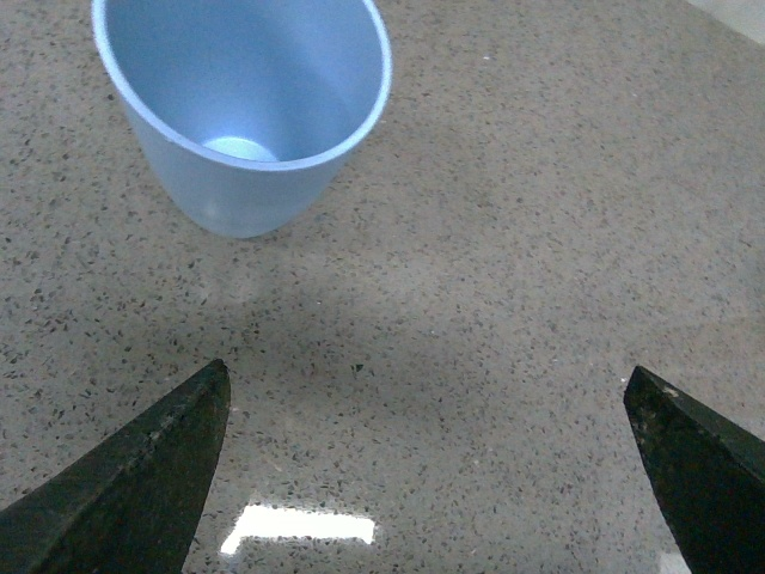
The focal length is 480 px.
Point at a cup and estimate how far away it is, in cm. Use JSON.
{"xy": [251, 98], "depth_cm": 20.2}
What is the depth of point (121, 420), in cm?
18.6
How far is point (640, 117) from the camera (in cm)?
33.9
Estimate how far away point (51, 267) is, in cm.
18.9
